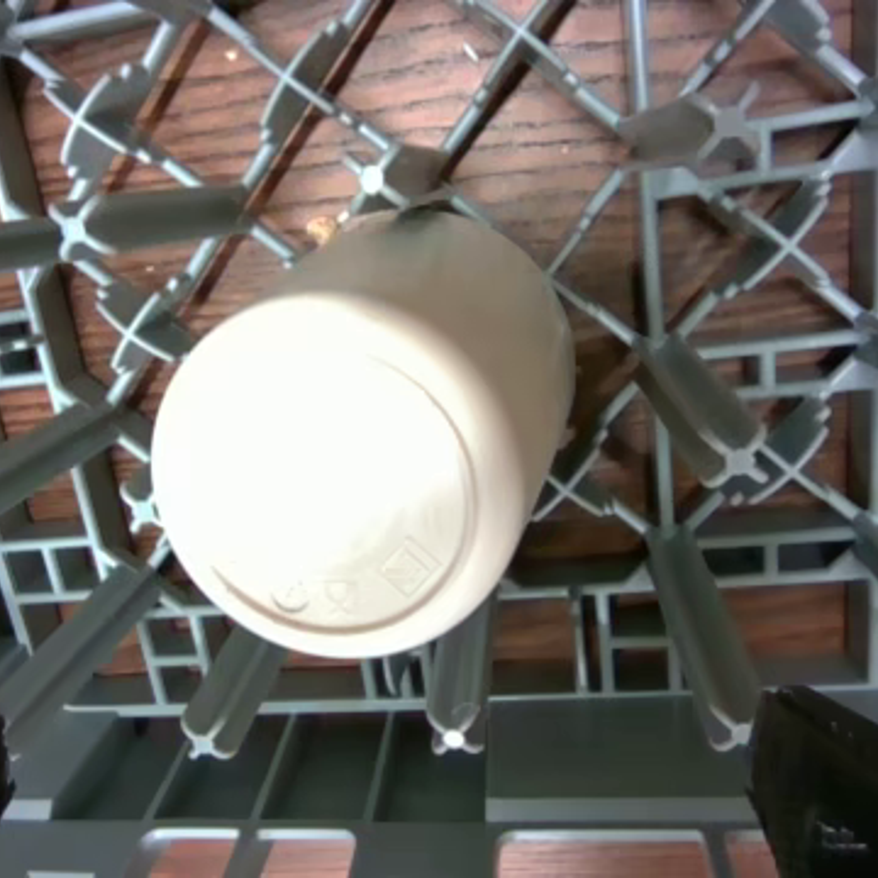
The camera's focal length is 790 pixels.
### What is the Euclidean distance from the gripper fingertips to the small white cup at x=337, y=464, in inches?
The small white cup at x=337, y=464 is 1.4 in away.

